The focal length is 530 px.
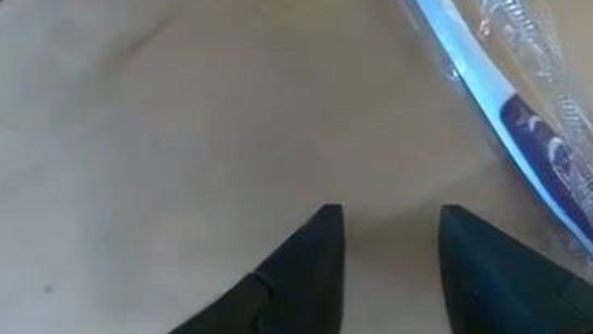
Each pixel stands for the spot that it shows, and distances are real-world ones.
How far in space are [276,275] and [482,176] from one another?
0.051 meters

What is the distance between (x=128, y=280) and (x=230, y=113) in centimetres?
4.0

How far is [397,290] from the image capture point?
4.20 inches

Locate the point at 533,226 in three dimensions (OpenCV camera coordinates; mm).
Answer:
(47, 12, 103)

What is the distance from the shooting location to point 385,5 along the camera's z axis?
0.333 feet

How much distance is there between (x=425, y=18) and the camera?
101 mm

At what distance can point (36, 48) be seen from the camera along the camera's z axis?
0.356 ft

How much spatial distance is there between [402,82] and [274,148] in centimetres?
2.8

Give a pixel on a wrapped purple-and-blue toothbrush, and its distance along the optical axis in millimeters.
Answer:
[511,95], 100 millimeters

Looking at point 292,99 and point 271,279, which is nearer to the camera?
point 271,279

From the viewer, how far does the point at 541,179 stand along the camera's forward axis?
101 mm

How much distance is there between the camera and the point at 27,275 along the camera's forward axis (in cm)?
11.5

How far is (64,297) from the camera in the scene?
0.114m

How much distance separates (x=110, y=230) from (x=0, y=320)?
3.1cm

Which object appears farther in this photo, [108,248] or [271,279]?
[108,248]

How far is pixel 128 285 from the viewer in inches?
4.44

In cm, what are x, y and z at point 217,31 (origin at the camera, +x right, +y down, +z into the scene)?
(-1.5, -2.7, 10.4)
